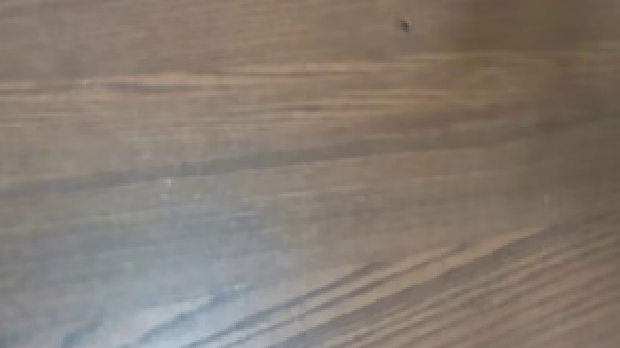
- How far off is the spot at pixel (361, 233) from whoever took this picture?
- 18.0 inches
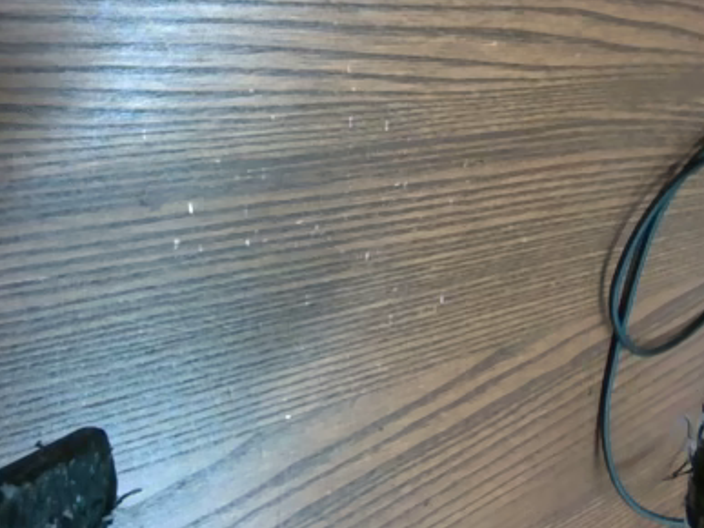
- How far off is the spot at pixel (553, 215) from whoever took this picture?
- 9.2 inches
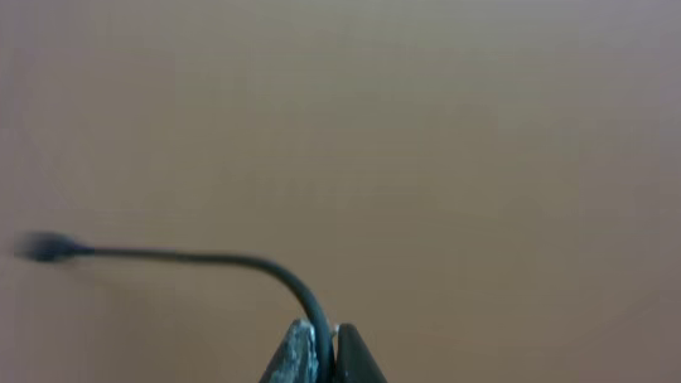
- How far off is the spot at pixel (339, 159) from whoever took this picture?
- 13.0 inches
